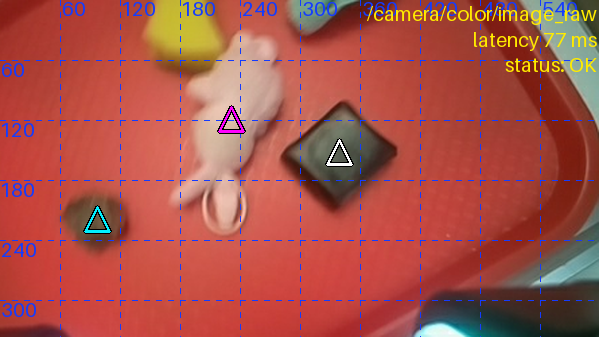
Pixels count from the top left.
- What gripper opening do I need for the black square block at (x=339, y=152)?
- about 0.046 meters
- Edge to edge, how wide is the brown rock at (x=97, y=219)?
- about 0.032 meters
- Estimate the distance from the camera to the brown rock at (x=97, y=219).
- about 0.243 meters
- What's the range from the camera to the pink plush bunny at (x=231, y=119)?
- about 0.238 meters
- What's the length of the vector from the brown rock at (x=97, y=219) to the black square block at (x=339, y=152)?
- about 0.136 meters
